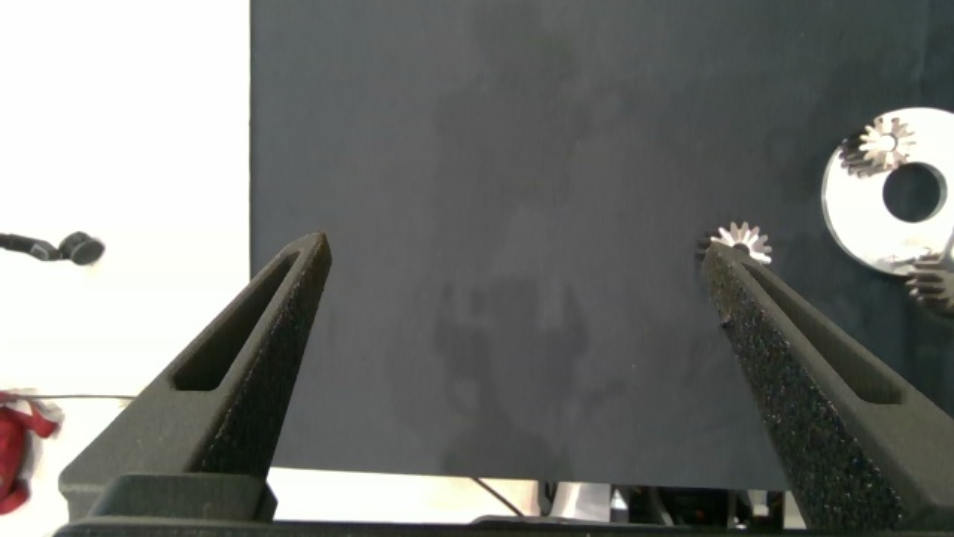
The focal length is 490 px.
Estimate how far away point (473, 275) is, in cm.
44.1
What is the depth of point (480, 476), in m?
0.444
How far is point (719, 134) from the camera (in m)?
0.423
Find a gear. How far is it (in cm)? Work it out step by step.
Position in the image: (875, 149)
Edge pixels: (864, 130), (890, 168)
Size in the image = sqrt((890 - 864)^2 + (168 - 130)^2) = 46 px
Physical size: about 3.6 cm
Depth = focal length * physical size / size in the image = 490 * 3.6 / 46 = 38.3 cm
